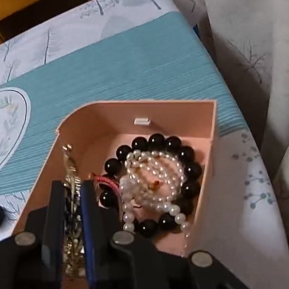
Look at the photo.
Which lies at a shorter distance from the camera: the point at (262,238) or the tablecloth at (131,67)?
the point at (262,238)

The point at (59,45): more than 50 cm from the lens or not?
no

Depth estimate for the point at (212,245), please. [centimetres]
About 17.7 cm.

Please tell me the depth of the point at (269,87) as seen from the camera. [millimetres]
Somewhere near 424 mm.

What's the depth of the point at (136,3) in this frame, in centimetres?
It's 41.1 cm away.

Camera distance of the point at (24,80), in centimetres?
Looks like 37.6 cm.

